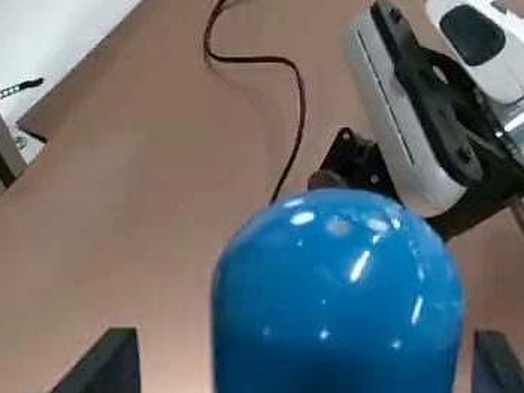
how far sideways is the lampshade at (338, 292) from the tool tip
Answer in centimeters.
right: 0.9 cm

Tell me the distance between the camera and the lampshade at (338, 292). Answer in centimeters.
approx. 10.7 cm

